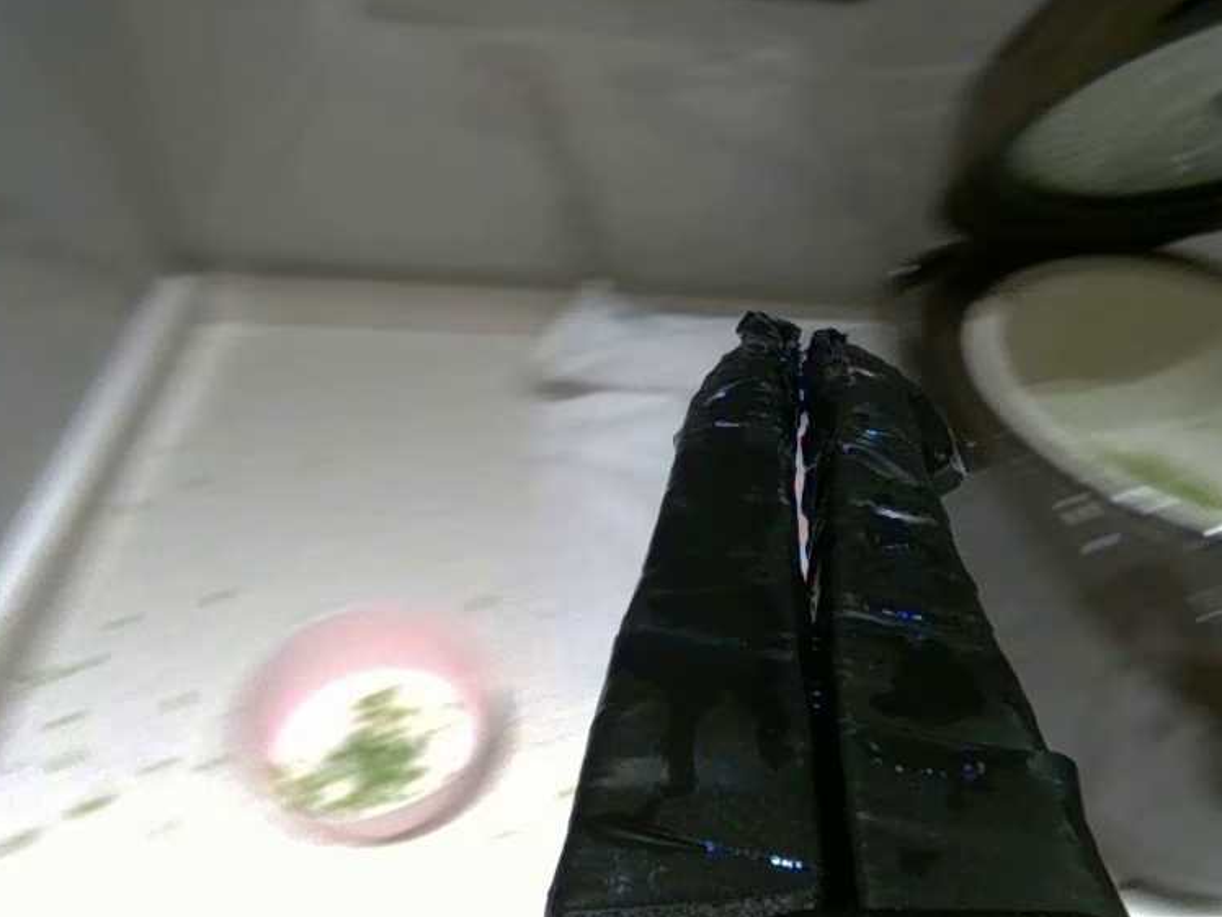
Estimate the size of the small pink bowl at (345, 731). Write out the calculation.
Actual span ≈ 12.5 cm
Edge pixels: (237, 763), (491, 689)
Span in pixels = √((491 - 237)² + (763 - 689)²) = 265 px
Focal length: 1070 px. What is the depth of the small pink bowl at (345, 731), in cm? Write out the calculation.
Distance = focal length × actual span / span in pixels = 1070 × 12.5 / 265 = 50.5 cm
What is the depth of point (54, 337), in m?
0.596
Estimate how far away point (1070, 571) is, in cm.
44.8
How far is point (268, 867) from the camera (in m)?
0.485
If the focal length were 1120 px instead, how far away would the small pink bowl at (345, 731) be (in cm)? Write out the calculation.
Distance = focal length × actual span / span in pixels = 1120 × 12.5 / 265 = 52.8 cm
